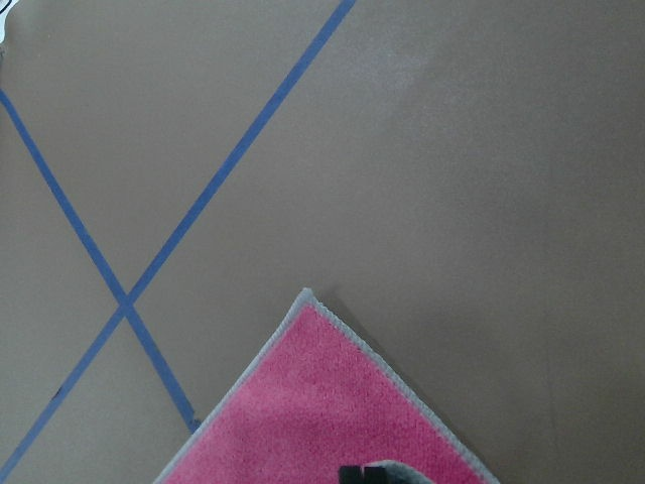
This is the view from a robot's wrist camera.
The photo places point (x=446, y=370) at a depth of 9 inches.
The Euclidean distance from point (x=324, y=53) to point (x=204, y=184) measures 5 inches.
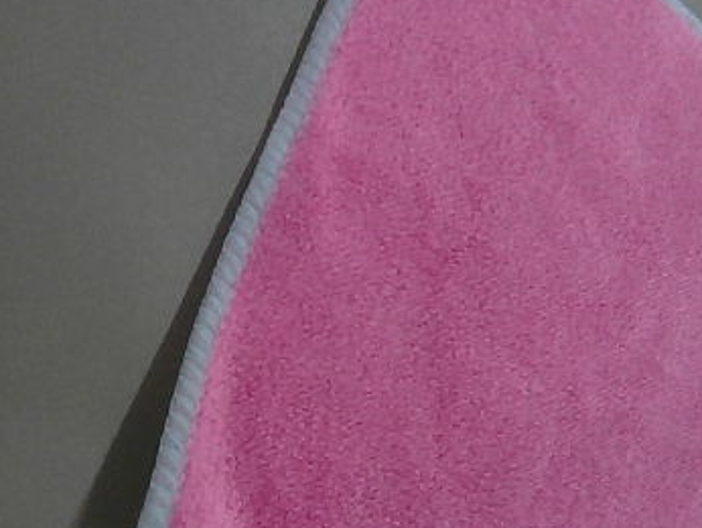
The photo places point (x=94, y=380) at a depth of 8 inches.
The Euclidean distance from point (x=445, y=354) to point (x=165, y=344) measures 3 inches.
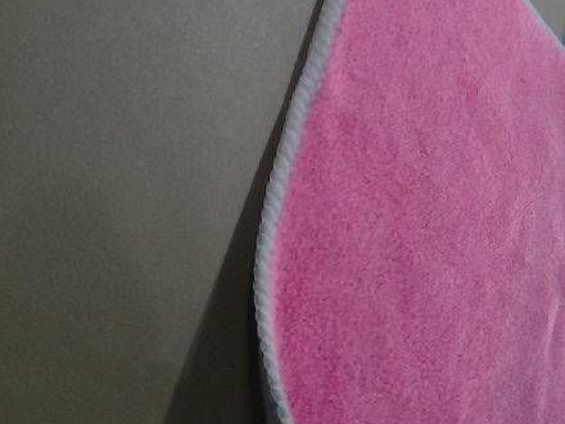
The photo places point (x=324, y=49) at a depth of 8 inches.
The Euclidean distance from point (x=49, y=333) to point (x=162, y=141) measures 2 inches.
